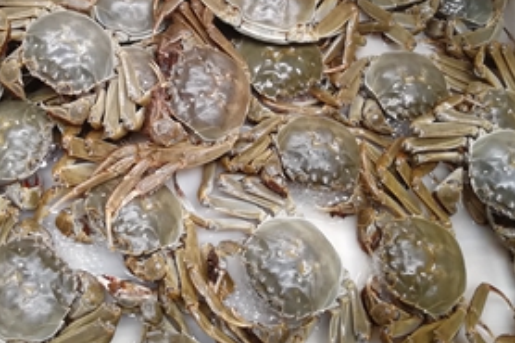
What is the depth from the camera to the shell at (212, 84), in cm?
52.0
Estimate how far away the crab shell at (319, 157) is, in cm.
53.2
